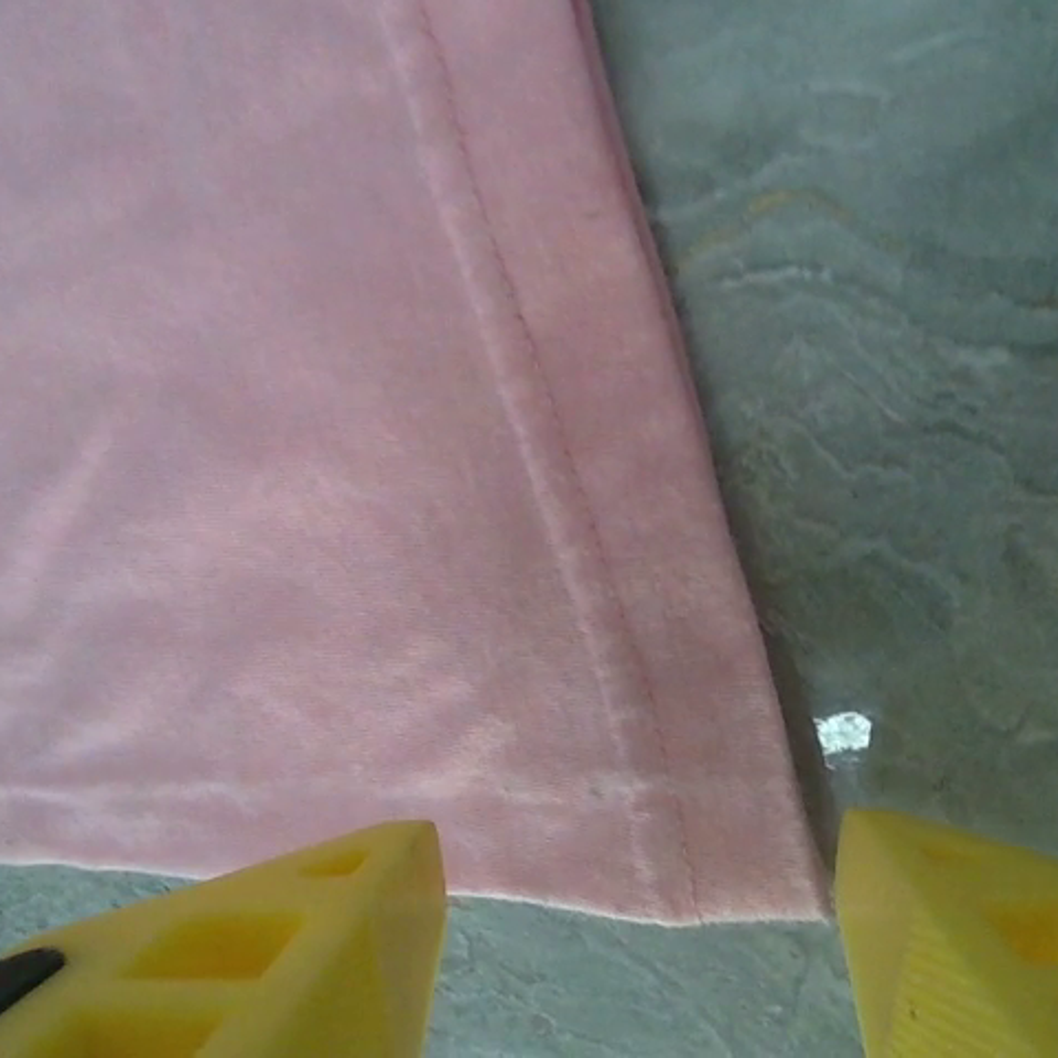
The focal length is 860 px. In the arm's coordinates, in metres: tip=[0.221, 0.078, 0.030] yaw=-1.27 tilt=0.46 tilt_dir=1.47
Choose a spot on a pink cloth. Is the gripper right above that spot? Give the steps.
Pink cloth: at (327, 527)
Going straight down, the gripper lands at: (695, 778)
Offset right in the image ≈ -0.055 m
Offset up in the image ≈ 0.029 m
Image right, in the arm's axes = (cos(yaw), sin(yaw)) = (cos(-1.27), sin(-1.27)) = (0.296, -0.955)
Image up, in the arm's axes = (-sin(yaw), cos(yaw)) = (0.955, 0.296)
Move = offset right * image right + offset up * image up = -0.055 * (0.296, -0.955) + 0.029 * (0.955, 0.296) = (0.011, 0.061) m
Goal = tip + move = (0.221, 0.078) + (0.011, 0.061) = (0.232, 0.139) m
Distance to move = sqrt(0.011^2 + 0.061^2) = 0.062 m
Lined up (within 0.02 m)? 0.062 >= 0.02, so no
